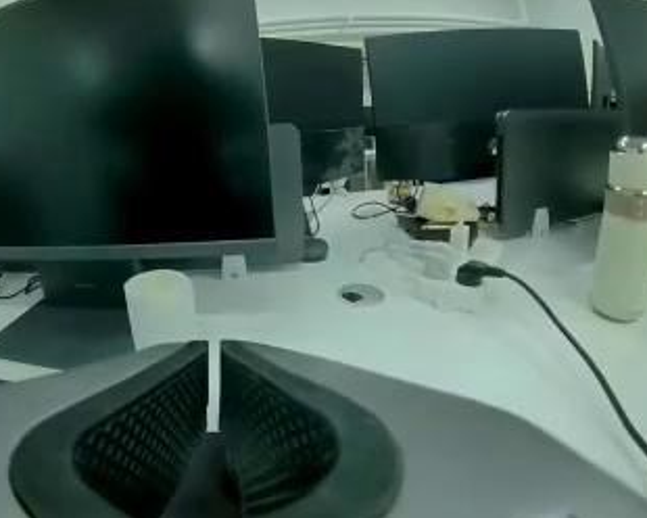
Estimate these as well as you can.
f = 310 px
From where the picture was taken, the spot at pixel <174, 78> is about 243 mm away.
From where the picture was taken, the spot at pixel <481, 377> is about 317 mm away.
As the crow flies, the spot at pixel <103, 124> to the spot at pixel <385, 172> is 678 mm.
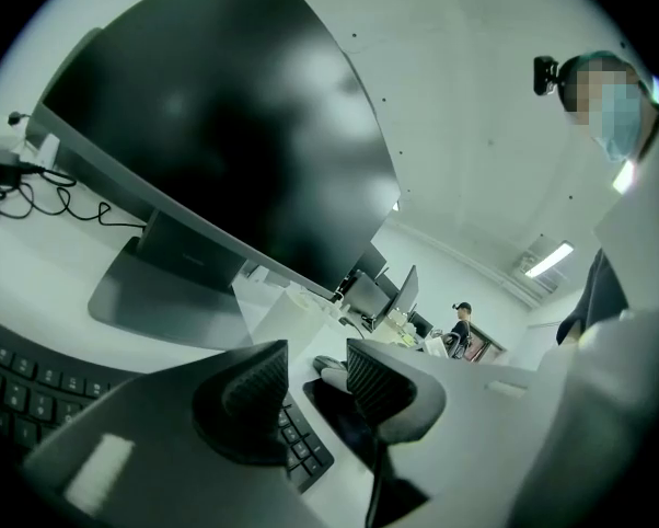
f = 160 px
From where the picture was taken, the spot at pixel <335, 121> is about 186 mm away.
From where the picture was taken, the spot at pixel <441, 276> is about 3402 mm away.
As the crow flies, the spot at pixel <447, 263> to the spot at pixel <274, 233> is 4323 mm.
